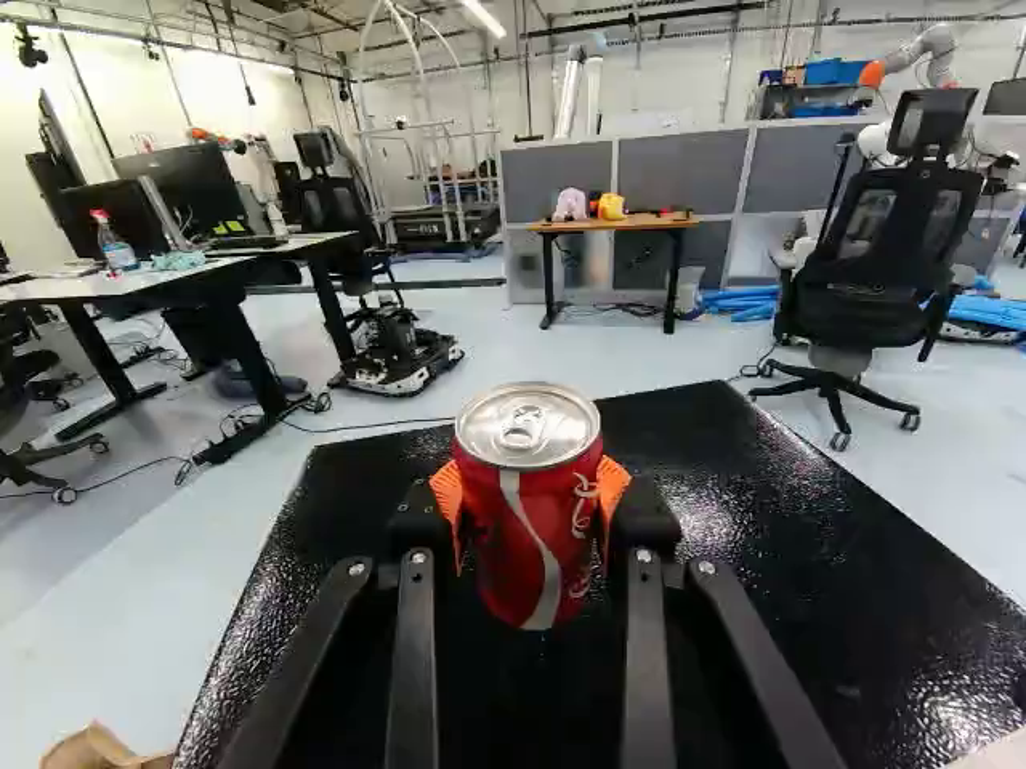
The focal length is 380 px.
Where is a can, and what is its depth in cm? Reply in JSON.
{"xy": [529, 439], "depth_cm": 14.5}
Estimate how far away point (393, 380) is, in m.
2.044
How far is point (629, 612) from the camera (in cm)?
10.7
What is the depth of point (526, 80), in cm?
597.6
